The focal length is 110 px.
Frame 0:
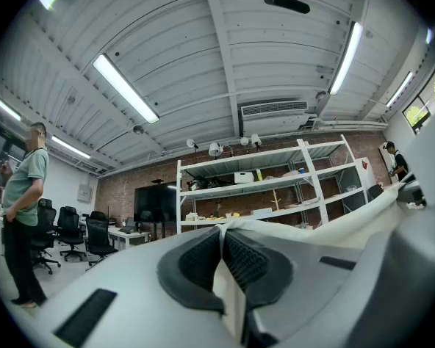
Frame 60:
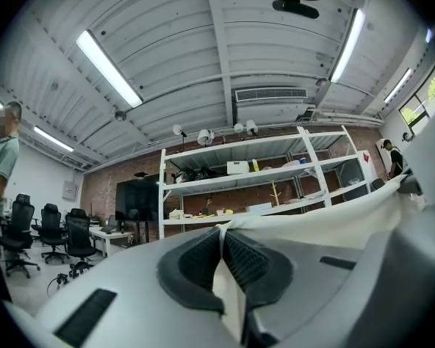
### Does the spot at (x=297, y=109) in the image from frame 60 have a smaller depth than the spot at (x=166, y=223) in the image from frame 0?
Yes

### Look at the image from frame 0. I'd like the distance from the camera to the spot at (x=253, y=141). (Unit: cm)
About 163cm

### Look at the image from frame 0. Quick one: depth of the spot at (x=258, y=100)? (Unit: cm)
About 169cm

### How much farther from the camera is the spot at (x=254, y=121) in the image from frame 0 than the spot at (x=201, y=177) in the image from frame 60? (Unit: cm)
52cm

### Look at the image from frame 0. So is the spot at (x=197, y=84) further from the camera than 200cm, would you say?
No

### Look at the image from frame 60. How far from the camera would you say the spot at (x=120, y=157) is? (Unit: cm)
About 228cm

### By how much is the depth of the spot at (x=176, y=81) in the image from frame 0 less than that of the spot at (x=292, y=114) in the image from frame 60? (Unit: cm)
40cm

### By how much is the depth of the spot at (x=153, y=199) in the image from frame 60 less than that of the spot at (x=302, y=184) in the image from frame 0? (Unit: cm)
30cm

